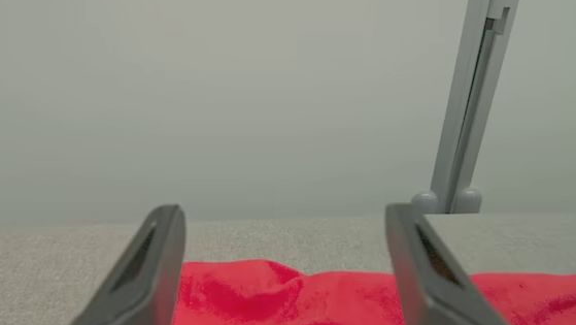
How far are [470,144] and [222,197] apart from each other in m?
0.367

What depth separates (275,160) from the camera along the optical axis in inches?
27.54

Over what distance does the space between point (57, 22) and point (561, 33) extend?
2.095 ft

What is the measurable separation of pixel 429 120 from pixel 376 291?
0.475m

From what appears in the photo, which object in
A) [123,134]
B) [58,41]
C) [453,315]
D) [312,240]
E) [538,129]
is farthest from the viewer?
[538,129]

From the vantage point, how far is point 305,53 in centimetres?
64.2

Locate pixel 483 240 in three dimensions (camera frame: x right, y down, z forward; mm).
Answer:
(160, 64, 405)

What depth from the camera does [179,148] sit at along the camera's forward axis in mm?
676

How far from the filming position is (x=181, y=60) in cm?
62.8

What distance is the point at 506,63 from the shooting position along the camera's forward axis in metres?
0.685

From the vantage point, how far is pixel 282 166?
2.312 ft

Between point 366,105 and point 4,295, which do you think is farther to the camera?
point 366,105

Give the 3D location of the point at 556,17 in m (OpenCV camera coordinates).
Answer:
(0.355, -0.191, 0.663)

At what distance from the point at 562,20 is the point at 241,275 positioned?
593 mm

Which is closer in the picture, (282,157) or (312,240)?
(312,240)

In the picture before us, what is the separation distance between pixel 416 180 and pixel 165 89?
37.6 cm

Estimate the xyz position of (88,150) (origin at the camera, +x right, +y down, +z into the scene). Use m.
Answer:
(-0.260, -0.015, 0.662)

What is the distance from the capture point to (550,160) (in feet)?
2.486

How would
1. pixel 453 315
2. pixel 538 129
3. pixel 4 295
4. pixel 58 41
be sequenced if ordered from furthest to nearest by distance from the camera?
pixel 538 129, pixel 58 41, pixel 4 295, pixel 453 315

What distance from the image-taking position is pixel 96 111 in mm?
642

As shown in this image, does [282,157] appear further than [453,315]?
Yes

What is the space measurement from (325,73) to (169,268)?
0.585m

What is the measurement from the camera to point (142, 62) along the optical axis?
624 millimetres
